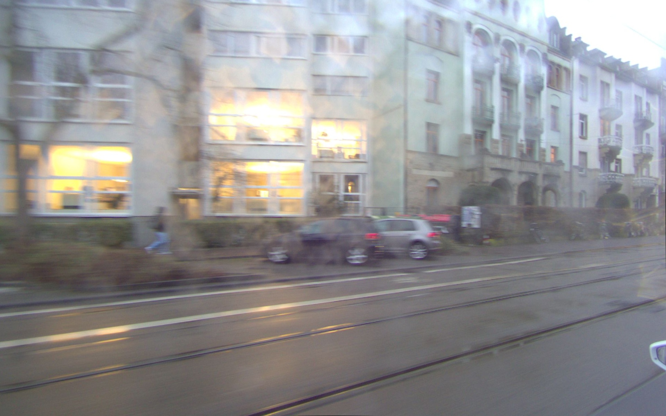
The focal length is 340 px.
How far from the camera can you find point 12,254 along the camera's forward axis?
8.02m

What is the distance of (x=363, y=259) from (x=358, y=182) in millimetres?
14376

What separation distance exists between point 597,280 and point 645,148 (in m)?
43.6

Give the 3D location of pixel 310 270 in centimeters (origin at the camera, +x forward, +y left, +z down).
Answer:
(931, 68, 157)

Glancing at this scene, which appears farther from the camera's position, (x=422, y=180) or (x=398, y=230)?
(x=422, y=180)

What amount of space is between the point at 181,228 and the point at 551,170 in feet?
86.8

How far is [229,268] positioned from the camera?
9.63 meters

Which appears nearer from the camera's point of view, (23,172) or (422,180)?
(23,172)

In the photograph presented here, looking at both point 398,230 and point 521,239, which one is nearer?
point 398,230

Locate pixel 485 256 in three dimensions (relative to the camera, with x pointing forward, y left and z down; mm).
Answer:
(12645, -5560, 1636)

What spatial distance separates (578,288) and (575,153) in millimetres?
32204

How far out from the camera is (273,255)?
11098mm

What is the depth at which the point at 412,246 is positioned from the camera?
12.0 meters

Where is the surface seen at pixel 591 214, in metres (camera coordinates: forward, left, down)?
(21.74, -16.30, 0.26)

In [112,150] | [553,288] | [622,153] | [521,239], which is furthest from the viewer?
[622,153]

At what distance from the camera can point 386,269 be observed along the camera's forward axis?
9905mm

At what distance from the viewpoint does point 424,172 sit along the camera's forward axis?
895 inches

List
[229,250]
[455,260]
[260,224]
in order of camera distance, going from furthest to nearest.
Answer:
[260,224], [229,250], [455,260]

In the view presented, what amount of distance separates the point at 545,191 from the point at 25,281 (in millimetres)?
33751

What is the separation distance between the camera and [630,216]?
82.1ft

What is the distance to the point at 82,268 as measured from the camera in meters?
7.11

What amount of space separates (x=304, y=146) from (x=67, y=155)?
492 inches

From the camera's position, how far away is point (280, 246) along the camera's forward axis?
11.0 meters
